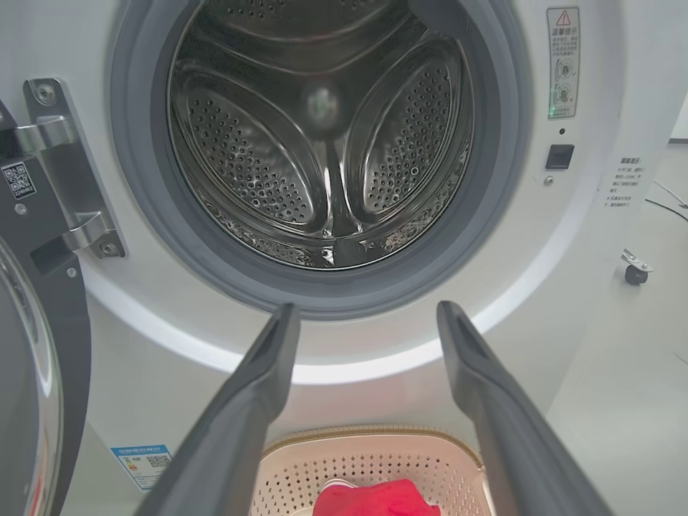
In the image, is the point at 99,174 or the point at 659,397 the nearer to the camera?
the point at 99,174

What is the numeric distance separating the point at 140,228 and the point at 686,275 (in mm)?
1264

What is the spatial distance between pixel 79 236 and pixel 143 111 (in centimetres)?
9.7

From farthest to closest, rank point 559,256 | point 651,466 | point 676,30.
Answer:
point 651,466 > point 559,256 > point 676,30

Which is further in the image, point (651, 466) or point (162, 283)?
point (651, 466)

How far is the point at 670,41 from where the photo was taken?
215mm

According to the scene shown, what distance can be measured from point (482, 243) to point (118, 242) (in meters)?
0.301

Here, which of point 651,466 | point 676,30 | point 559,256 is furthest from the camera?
point 651,466

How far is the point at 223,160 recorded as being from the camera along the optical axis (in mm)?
573

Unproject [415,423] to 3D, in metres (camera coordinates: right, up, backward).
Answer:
(0.084, -0.193, -0.405)

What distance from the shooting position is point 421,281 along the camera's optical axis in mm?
320

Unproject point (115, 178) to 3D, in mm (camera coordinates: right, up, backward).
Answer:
(-165, 57, -256)

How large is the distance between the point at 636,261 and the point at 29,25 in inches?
45.85

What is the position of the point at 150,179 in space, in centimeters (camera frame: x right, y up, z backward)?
(-14.0, 5.6, -25.7)

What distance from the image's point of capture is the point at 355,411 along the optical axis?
384mm

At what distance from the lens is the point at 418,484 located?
0.403 m

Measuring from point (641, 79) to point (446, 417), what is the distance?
0.374m

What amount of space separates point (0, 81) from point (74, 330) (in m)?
0.162

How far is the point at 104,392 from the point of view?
340mm

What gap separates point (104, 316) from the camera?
0.294 m

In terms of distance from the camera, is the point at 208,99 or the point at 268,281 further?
the point at 208,99

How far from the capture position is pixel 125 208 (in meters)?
0.268

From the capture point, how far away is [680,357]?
2.114ft
